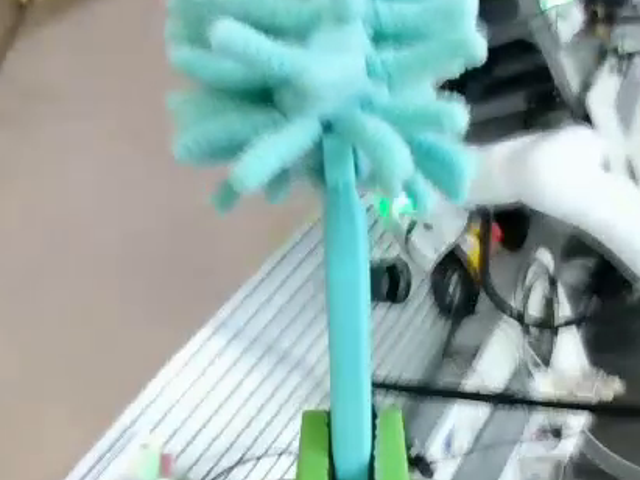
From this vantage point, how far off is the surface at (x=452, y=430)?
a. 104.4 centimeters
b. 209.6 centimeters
a. 104.4 centimeters
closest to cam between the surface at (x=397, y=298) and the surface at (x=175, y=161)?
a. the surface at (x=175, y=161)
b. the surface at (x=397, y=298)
a. the surface at (x=175, y=161)
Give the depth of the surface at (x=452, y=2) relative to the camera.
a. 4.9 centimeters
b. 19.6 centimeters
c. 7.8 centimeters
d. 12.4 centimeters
d. 12.4 centimeters
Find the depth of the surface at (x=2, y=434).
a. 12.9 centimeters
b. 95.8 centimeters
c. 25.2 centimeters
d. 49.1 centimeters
d. 49.1 centimeters
